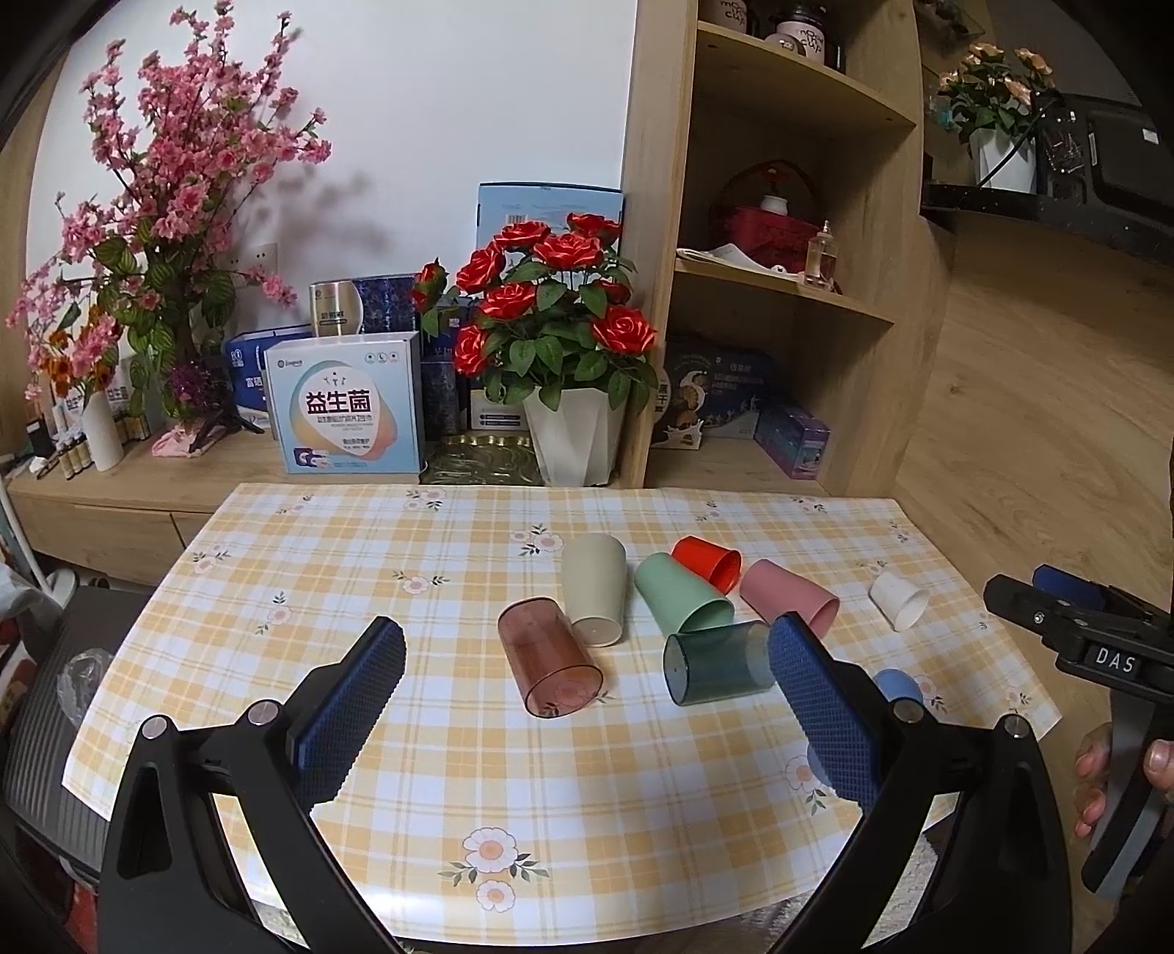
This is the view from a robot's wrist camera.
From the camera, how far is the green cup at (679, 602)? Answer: Around 41.9 centimeters.
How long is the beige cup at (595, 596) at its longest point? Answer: Best guess, 12.1 centimeters.
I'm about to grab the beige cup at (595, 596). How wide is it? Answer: About 6.9 centimeters across.
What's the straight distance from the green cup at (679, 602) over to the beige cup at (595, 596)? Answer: That's roughly 8.2 centimeters.
